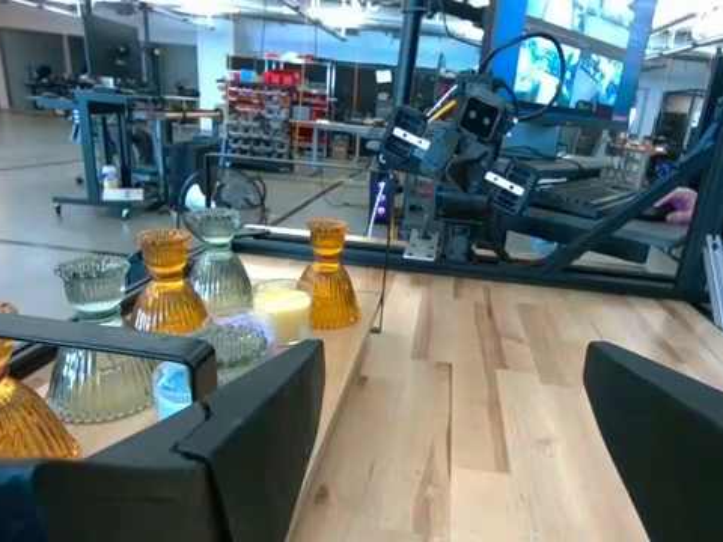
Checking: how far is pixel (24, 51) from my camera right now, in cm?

380.1 cm

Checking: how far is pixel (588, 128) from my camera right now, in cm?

101.4 cm

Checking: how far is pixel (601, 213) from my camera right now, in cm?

76.4 cm

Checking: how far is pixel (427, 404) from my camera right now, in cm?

39.1 cm

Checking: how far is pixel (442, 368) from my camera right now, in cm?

44.4 cm

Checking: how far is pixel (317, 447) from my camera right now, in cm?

29.3 cm

